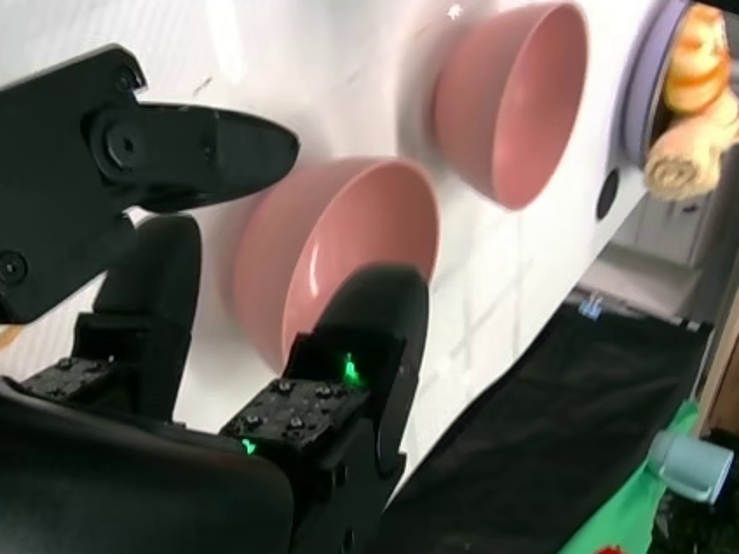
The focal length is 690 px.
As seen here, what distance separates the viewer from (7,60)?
214 mm

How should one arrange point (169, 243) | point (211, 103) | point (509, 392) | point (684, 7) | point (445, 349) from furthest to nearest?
point (509, 392) > point (684, 7) > point (445, 349) > point (211, 103) > point (169, 243)

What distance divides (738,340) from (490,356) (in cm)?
139.2

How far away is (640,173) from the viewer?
2.789 ft

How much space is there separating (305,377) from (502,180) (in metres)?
0.375

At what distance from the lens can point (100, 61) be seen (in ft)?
0.262

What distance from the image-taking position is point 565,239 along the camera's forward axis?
0.733 m

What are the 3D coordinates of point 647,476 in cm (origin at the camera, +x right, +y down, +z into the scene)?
(38.0, 27.5, 96.1)

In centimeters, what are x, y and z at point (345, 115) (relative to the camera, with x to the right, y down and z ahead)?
(-1.3, -8.6, 37.4)

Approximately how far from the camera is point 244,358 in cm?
36.6

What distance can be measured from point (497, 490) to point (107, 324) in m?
0.810

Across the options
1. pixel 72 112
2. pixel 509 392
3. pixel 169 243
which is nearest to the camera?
pixel 72 112

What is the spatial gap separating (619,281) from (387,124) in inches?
59.42

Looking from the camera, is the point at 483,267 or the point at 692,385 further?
the point at 692,385

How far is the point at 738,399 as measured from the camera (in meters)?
1.867

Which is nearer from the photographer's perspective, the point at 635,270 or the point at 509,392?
the point at 509,392

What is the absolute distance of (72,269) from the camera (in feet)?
0.255

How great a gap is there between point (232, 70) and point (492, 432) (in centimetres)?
72.1

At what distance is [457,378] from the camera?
61.7 centimetres

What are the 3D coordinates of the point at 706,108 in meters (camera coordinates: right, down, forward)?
(0.324, -0.161, 0.701)

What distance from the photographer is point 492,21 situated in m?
0.416

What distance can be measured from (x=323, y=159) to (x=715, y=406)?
1.841m

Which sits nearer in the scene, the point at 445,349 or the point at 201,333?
the point at 201,333
